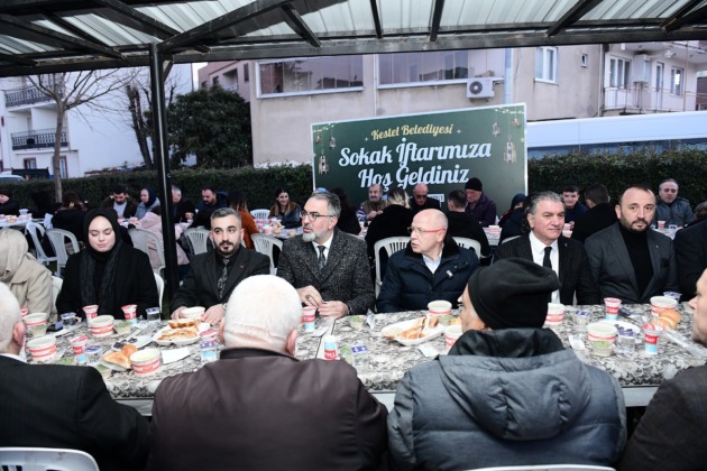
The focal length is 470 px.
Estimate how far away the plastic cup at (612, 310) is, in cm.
211.6
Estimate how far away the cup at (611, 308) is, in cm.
211.6
